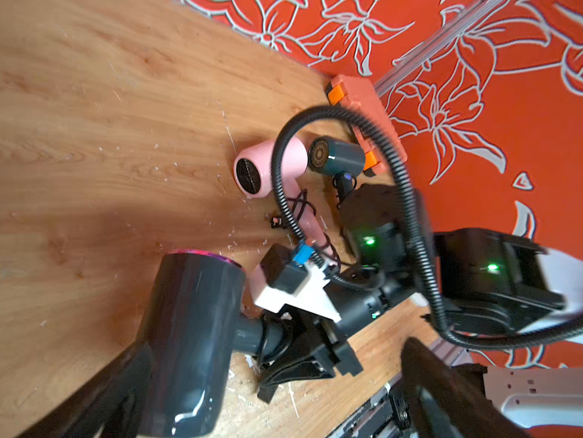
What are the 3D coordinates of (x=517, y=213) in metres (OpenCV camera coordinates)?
(0.559, -0.014, 0.652)

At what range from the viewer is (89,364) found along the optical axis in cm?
21.8

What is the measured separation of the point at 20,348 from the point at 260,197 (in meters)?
0.288

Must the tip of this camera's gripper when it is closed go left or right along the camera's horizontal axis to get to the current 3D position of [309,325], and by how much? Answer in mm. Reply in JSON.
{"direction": "right", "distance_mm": 23}

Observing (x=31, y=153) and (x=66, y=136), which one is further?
(x=66, y=136)

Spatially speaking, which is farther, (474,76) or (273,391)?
(474,76)

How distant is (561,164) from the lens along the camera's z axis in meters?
0.595

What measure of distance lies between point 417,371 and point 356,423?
1.332 feet

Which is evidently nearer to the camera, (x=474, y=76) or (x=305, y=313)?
(x=305, y=313)

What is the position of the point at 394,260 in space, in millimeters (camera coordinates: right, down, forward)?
(95, 36, 238)

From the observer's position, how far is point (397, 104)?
33.67 inches

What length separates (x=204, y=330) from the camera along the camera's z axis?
0.563ft

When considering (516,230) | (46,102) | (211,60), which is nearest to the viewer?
(46,102)

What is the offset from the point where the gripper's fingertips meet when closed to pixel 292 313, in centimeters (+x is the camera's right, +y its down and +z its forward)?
(0.7, 4.4, 16.1)

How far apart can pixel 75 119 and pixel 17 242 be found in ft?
0.468

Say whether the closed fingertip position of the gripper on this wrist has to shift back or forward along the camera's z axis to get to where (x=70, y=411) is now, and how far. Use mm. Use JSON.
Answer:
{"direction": "back", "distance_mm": 38}

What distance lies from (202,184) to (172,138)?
0.076 meters

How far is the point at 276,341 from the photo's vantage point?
24.5 cm

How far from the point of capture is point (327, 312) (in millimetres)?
241

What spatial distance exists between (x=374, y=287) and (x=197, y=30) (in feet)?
1.663

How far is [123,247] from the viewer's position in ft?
0.860

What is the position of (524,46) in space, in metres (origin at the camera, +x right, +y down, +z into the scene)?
(0.565, -0.394, 0.628)

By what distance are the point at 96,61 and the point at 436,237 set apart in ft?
1.525

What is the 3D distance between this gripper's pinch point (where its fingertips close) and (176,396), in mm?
105

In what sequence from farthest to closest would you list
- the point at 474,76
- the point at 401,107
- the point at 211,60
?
the point at 401,107, the point at 474,76, the point at 211,60

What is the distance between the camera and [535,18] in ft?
2.007

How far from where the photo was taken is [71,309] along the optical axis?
0.220 meters
